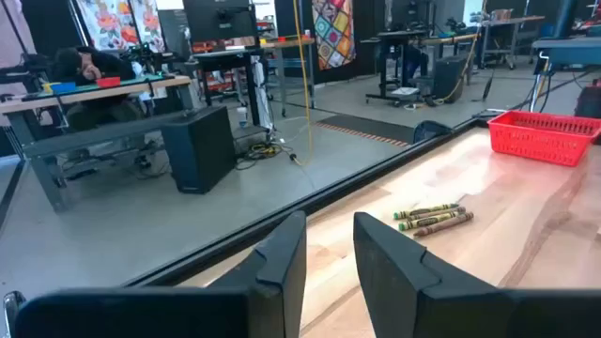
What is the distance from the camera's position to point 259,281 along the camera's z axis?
0.060 meters

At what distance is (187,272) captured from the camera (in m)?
0.333

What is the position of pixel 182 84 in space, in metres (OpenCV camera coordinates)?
(-1.036, -0.747, 2.606)

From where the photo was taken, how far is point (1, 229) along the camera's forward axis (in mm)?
2065

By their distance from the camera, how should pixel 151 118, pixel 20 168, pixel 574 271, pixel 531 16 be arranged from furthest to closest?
pixel 531 16 → pixel 20 168 → pixel 151 118 → pixel 574 271

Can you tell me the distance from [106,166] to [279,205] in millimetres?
2047

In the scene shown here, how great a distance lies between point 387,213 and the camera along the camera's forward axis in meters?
0.414

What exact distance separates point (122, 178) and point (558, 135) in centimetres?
298.8

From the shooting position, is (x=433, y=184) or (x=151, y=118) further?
(x=151, y=118)

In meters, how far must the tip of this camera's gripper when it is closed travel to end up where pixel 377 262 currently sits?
0.030

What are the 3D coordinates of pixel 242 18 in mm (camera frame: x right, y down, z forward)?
(-559, -1422, 2802)

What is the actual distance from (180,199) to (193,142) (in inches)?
17.28

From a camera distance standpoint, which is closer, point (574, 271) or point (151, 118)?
point (574, 271)

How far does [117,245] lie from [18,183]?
1.937 meters

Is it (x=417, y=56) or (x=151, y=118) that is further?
(x=417, y=56)

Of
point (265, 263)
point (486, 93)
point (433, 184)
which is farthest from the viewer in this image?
point (486, 93)

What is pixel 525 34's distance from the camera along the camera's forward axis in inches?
196.76

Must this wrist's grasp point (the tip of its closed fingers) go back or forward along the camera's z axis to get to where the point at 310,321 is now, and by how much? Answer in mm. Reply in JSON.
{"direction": "forward", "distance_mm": 160}

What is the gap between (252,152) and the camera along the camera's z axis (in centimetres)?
295.9

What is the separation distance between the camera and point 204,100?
3117 millimetres

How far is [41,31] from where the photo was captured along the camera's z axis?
251.5 centimetres

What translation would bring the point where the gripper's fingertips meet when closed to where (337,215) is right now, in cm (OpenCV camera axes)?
(3.8, 4.2, 31.3)

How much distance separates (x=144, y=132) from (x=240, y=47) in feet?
4.255

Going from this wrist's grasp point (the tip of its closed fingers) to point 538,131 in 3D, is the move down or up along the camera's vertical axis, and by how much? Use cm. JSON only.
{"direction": "up", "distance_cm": 8.5}

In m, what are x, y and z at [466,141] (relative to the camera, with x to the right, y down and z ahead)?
(0.339, -0.063, 0.628)

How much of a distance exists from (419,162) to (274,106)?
4151 millimetres

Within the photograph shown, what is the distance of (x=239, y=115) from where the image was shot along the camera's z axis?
3.406 metres
